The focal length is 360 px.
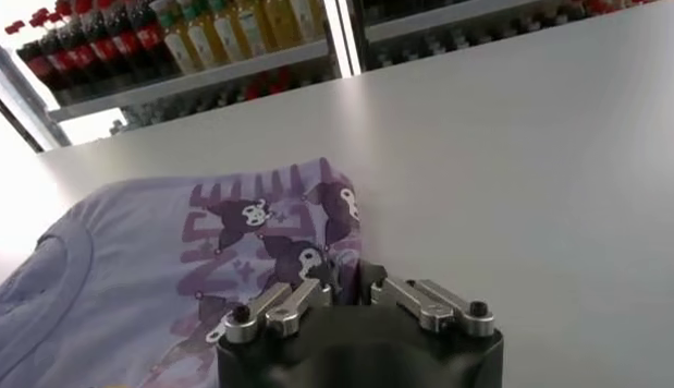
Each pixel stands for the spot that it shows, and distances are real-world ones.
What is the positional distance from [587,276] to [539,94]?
0.699 ft

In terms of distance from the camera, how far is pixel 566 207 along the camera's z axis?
233mm

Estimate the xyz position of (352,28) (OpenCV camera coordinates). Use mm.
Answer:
(36, -385, 843)

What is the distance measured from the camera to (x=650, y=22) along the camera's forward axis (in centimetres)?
39.9

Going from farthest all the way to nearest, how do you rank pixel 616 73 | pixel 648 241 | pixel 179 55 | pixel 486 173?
pixel 179 55 → pixel 616 73 → pixel 486 173 → pixel 648 241

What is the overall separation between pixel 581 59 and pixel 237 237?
0.388 metres

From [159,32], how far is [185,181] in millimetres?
837

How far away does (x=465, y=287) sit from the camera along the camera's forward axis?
20.7cm

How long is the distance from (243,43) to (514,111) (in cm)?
83.9

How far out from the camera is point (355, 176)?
316 mm

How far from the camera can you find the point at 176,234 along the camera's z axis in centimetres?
29.3

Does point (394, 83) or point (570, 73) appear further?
point (394, 83)

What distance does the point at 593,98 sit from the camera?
317 mm

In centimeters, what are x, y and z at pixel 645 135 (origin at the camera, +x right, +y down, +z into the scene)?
(23.0, -4.3, 26.6)

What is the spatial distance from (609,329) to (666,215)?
0.092 meters

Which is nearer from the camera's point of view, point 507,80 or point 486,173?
point 486,173

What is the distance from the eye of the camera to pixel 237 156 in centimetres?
38.7

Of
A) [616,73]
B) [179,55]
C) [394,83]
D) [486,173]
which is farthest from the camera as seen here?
[179,55]

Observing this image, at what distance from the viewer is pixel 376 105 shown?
0.407 metres

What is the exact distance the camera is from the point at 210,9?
0.957m

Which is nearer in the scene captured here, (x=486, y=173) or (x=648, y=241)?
(x=648, y=241)

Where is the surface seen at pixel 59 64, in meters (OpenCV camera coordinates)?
(-0.791, -0.367, 1.028)

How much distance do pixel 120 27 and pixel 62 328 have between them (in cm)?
96.2
